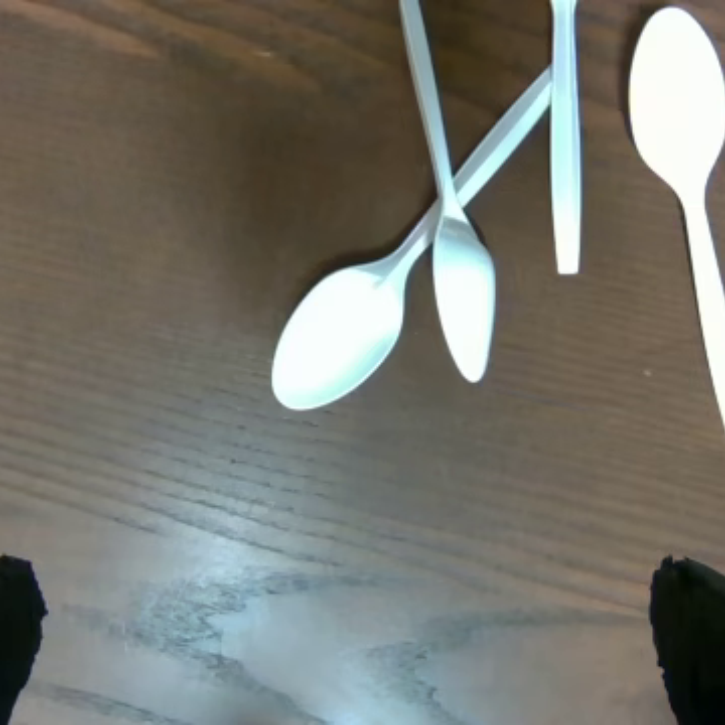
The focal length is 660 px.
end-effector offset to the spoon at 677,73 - 5 inches right, then 2 inches up, then 8 inches forward
